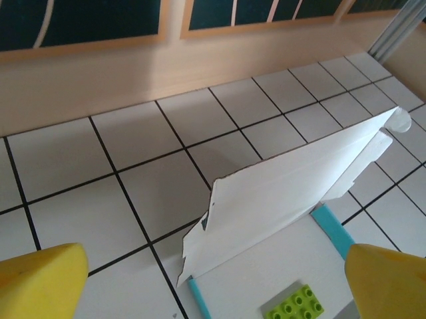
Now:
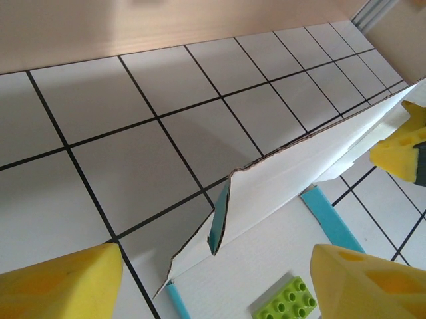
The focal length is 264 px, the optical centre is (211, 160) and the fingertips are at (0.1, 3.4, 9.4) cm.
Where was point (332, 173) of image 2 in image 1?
[336, 192]
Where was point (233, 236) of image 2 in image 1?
[245, 245]
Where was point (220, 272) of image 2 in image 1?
[235, 276]
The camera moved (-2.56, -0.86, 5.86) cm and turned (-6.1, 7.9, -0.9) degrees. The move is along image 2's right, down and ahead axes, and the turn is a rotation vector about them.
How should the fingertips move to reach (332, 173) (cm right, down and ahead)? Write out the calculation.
Match in image 1: (336, 192)
Lens distortion: small
Without the rotation = (336, 192) rotated by (6.1, -7.9, 0.9) degrees = (293, 164)
Disparity in x = 293 − 332 = -39 px
Pixels from centre = 293 − 211 = 82 px
Depth = (focal length × move right − pixels from centre × move ahead) ÷ disparity = (264 × (-2.56) − 82 × 5.86) ÷ (-39) = (-675.84 − 480.52) ÷ (-39) = -1156.36 ÷ (-39) = 29.7 cm
Right of the camera = (x − centre x) × depth ÷ focal length = (332 − 211) × 29.7 ÷ 264 = 13.6 cm
Down from the camera = (y − centre y) × depth ÷ focal length = (173 − 160) × 29.7 ÷ 264 = 1.5 cm
Offset = (right, down, depth) − fingertips = (13.6, 1.5, 29.7) − (0.1, 3.4, 9.4) = (13.5, -1.9, 20.3) cm
Between the fingers? no
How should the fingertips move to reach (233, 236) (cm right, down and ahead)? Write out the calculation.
Match in image 1: (245, 245)
Lens distortion: small
Without the rotation = (245, 245) rotated by (6.1, -7.9, 0.9) degrees = (207, 215)
Disparity in x = 207 − 233 = -26 px
Pixels from centre = 207 − 211 = -4 px
Depth = (focal length × move right − pixels from centre × move ahead) ÷ disparity = (264 × (-2.56) − (-4) × 5.86) ÷ (-26) = (-675.84 − (-23.44)) ÷ (-26) = -652.4 ÷ (-26) = 25.1 cm
Right of the camera = (x − centre x) × depth ÷ focal length = (233 − 211) × 25.1 ÷ 264 = 2.1 cm
Down from the camera = (y − centre y) × depth ÷ focal length = (236 − 160) × 25.1 ÷ 264 = 7.2 cm
Offset = (right, down, depth) − fingertips = (2.1, 7.2, 25.1) − (0.1, 3.4, 9.4) = (2.0, 3.8, 15.7) cm
Between the fingers? no
